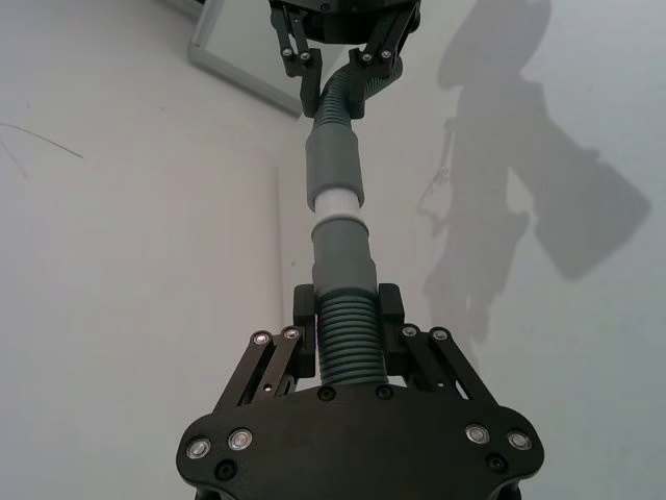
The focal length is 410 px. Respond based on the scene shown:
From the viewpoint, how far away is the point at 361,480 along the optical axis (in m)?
0.093

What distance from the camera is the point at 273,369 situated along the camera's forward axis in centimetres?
14.1

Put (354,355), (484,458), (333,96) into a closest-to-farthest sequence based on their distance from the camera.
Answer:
(484,458) < (354,355) < (333,96)

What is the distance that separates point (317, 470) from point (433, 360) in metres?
0.061

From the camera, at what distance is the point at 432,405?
0.115 m

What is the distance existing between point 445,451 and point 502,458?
14 millimetres

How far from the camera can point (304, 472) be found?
0.097 m

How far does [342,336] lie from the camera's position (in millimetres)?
155

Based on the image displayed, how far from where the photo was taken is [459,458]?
99 millimetres

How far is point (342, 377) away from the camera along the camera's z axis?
5.83 inches

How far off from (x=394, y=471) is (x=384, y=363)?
0.059m

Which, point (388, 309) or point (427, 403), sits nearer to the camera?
point (427, 403)

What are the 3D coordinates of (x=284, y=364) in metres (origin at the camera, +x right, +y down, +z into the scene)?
(-0.016, 0.039, 0.142)

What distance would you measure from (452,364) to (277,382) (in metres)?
0.060

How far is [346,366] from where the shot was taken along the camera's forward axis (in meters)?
0.150

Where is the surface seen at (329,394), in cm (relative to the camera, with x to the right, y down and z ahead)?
(-0.1, 4.3, 12.4)

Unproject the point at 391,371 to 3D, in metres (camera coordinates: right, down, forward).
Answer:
(0.022, 0.044, 0.151)

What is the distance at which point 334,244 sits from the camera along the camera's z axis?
0.577 ft

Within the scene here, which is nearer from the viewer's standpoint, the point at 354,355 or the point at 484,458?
the point at 484,458

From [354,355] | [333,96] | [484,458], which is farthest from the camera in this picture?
[333,96]

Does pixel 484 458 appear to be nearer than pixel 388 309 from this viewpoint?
Yes

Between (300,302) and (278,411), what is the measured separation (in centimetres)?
5.5

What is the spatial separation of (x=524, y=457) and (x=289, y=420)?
0.199 feet
